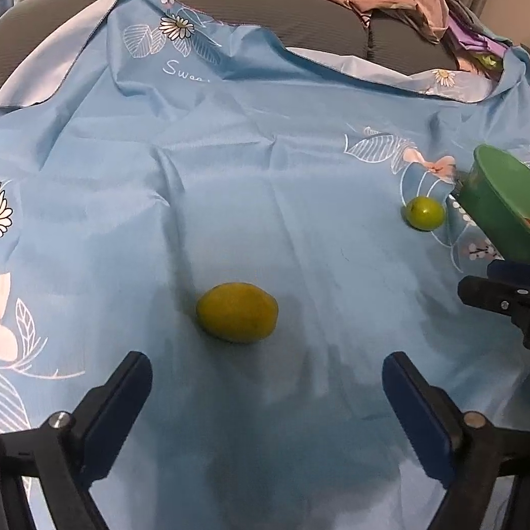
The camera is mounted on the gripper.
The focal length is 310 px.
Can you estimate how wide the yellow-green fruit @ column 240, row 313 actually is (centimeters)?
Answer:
4
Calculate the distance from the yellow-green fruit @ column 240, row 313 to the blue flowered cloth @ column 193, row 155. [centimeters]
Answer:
16
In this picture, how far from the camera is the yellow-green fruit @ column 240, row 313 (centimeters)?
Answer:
16
